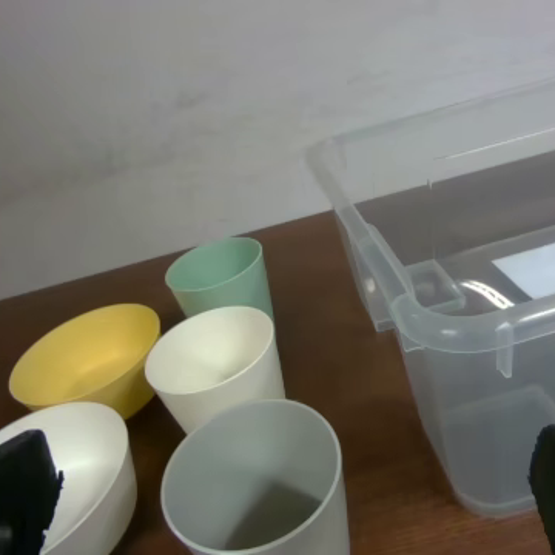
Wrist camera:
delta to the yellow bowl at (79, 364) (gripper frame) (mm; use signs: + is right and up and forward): (-189, -183, 282)
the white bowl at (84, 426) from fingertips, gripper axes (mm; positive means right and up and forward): (-141, -158, 180)
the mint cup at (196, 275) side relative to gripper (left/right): left
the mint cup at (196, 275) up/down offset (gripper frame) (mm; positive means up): -99
